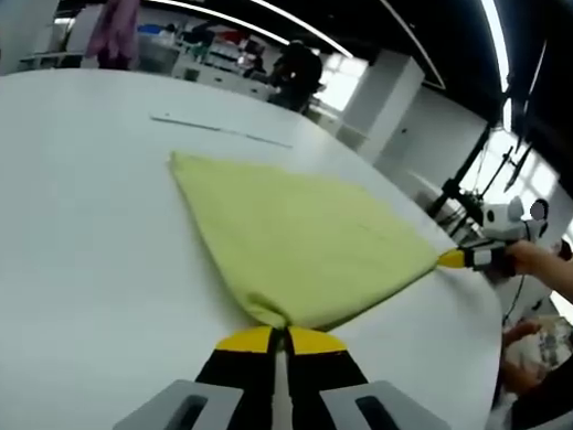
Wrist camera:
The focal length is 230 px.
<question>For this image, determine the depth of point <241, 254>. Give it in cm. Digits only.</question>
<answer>15</answer>
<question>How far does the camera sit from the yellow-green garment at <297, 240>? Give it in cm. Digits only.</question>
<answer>20</answer>
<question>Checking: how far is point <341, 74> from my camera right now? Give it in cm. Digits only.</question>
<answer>477</answer>
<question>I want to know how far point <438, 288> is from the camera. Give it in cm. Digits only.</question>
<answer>28</answer>
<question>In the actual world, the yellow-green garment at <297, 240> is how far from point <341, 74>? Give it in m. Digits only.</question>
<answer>5.85</answer>
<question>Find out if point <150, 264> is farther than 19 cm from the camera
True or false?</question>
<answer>False</answer>
